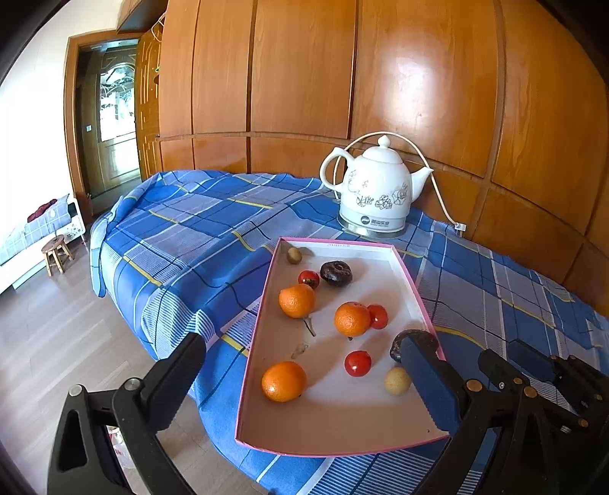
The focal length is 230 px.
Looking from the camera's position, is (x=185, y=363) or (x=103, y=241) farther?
(x=103, y=241)

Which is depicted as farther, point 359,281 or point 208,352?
point 359,281

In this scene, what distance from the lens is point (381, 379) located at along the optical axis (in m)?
0.204

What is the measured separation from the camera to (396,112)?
0.465 meters

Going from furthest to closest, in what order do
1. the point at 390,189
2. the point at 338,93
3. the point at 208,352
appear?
the point at 338,93, the point at 390,189, the point at 208,352

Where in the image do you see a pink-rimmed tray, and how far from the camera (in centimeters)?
(408,283), 29.4 centimeters

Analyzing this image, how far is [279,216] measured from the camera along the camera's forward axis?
1.533ft

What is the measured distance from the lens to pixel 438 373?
0.243 ft

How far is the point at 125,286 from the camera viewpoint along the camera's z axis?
1.047 feet

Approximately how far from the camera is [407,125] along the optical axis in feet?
1.536

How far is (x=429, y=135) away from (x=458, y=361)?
20.12 inches

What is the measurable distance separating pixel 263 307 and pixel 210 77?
38.26 inches

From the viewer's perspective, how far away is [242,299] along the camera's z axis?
0.930 feet

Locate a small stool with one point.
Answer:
[57,253]

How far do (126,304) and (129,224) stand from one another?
0.883 ft

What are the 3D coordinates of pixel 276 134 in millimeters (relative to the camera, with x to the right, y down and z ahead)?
(-86, -431, 683)

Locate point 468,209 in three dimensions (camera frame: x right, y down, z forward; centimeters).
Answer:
(42.8, -14.5, 48.1)

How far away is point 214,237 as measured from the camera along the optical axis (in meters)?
0.430

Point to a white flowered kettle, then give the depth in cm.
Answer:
[375, 198], 40.6 cm

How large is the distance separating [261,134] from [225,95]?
0.826ft
